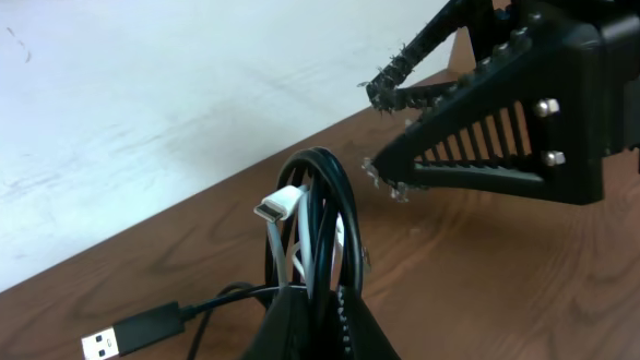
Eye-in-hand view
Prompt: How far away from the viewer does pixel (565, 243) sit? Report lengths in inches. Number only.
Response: 22.6

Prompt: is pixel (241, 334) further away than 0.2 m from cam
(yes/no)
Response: yes

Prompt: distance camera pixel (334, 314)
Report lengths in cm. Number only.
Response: 8.3

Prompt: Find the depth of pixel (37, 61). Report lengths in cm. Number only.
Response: 38.2

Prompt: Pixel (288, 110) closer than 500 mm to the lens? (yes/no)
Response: no

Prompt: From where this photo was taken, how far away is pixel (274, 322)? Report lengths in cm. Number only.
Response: 7.3

